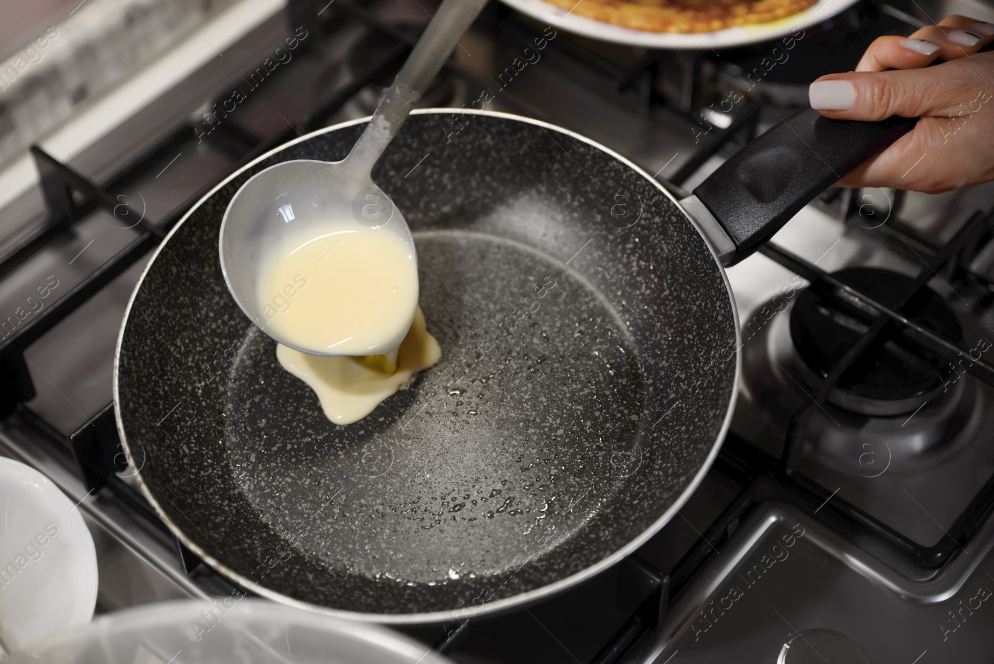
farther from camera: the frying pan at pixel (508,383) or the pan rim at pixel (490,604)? The frying pan
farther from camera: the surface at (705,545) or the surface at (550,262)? The surface at (550,262)
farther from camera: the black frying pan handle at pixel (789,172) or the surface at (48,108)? The surface at (48,108)
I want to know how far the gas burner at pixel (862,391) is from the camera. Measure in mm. 612 millimeters
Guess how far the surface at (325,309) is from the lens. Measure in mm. 623 millimeters
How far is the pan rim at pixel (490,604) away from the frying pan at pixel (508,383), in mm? 129 millimeters
